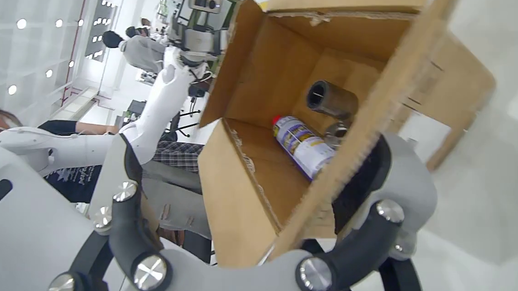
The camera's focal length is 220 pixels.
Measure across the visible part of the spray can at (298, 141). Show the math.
Physical span: about 5.5 cm
Edge pixels: (288, 153), (310, 130)
Apparent span = sqrt((310 - 288)^2 + (153 - 130)^2) = 32 px
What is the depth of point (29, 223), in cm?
35.1
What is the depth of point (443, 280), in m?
0.209
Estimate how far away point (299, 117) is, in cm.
48.2
